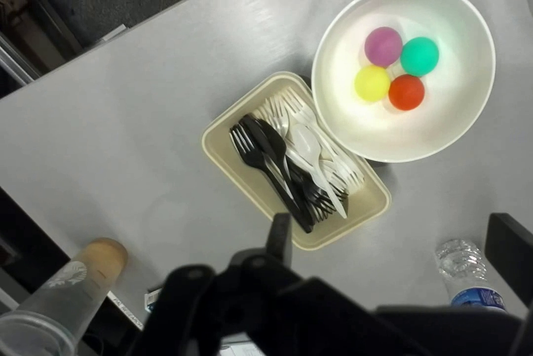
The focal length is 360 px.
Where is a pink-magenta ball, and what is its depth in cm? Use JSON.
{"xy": [383, 46], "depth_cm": 37.0}
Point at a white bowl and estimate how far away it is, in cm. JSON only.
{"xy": [459, 115], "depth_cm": 38.4}
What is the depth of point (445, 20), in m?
0.36
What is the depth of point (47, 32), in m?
1.17
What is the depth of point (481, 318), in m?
0.09
